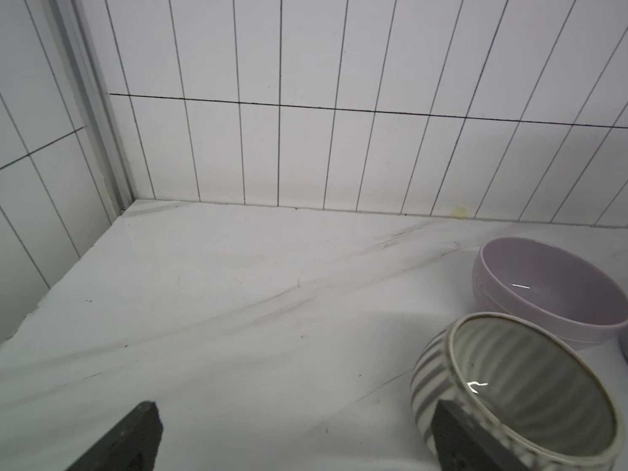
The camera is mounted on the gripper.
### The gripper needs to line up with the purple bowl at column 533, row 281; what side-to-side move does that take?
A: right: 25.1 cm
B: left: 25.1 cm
A

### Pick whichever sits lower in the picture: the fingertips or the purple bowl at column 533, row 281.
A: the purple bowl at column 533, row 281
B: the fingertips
B

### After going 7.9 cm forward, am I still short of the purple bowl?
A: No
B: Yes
B

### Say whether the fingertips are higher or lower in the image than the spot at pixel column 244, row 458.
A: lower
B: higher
B

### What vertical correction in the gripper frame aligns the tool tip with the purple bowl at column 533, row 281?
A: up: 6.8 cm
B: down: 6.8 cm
B

